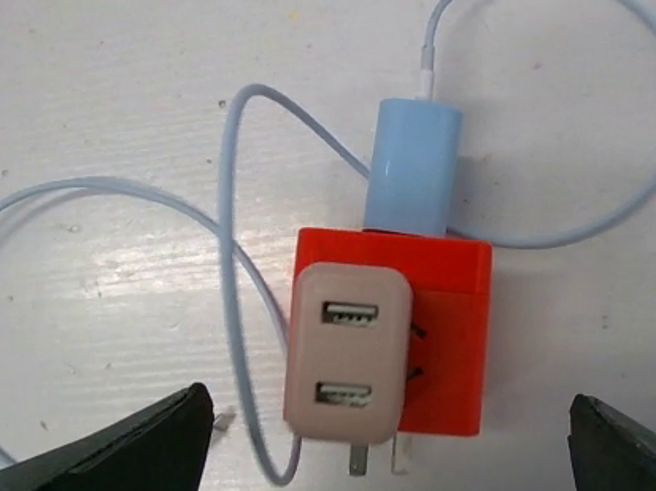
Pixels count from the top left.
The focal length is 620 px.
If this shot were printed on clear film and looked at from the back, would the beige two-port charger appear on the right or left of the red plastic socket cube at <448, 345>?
right
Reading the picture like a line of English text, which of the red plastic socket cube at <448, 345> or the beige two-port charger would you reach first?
the beige two-port charger
